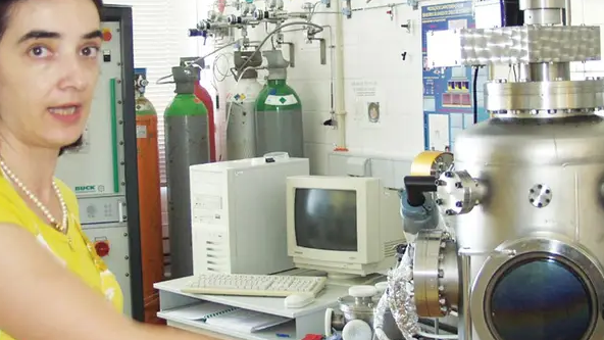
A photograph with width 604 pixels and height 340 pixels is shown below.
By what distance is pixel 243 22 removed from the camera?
437 centimetres

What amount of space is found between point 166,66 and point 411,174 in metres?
3.87

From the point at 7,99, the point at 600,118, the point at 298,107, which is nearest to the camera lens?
the point at 7,99

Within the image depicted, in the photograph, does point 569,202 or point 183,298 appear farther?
point 183,298

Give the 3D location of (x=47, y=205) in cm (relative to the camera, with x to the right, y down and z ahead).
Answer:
(-33, 5, 120)

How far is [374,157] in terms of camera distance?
388 cm

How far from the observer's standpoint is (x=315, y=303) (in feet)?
9.66

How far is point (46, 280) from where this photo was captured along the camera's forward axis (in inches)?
37.4

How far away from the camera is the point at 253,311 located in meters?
3.16

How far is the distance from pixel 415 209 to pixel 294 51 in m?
2.35

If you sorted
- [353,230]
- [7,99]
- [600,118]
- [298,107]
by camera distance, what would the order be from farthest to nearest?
[298,107] → [353,230] → [600,118] → [7,99]

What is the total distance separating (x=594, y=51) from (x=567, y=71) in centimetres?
5

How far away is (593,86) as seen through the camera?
1.32 meters

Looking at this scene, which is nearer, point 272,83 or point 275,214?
point 275,214

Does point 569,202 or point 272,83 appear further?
point 272,83

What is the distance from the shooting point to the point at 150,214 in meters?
4.47

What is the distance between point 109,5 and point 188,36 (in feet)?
4.36

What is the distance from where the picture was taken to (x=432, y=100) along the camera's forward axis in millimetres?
3593

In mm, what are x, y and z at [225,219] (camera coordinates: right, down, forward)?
(-275, 177, 3314)

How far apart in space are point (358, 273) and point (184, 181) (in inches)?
57.0

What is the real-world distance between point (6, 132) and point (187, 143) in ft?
10.7

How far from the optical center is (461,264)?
1334mm

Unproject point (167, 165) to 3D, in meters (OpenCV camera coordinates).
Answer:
(-0.65, -0.02, 4.46)
